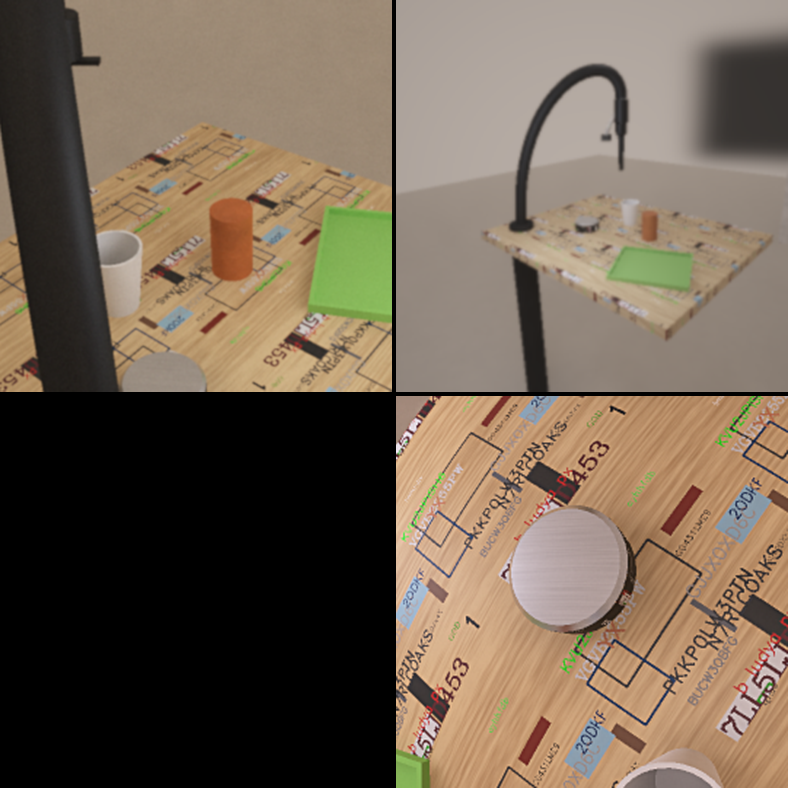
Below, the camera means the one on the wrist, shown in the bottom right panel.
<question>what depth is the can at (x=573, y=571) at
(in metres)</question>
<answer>Roughly 0.282 metres</answer>
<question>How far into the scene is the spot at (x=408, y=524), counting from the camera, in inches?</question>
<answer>Roughly 14.9 inches</answer>
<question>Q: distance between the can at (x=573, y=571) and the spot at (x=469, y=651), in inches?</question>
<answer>Roughly 4.7 inches</answer>
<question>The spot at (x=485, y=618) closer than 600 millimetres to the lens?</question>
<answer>Yes</answer>
